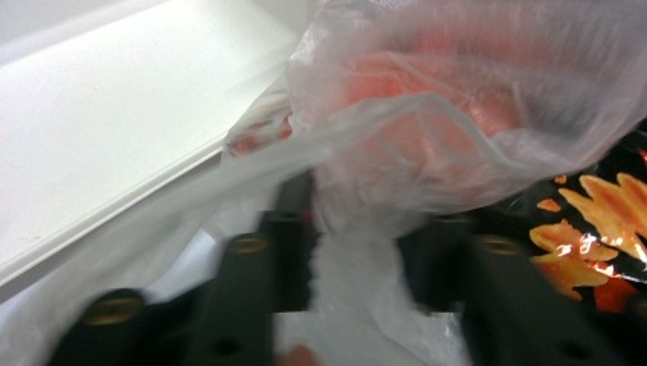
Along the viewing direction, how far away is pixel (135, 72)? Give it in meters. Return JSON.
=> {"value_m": 0.232}
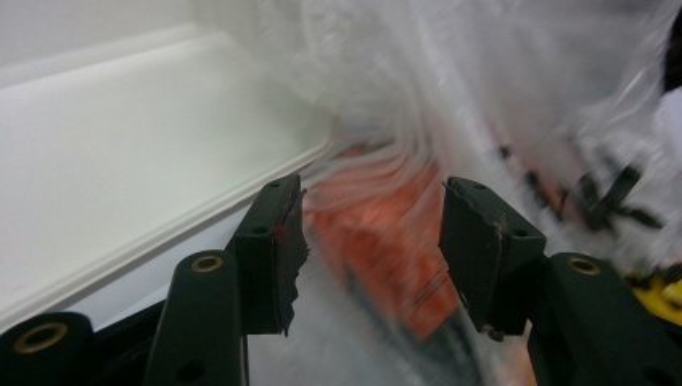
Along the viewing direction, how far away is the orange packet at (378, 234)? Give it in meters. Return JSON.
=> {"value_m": 0.163}
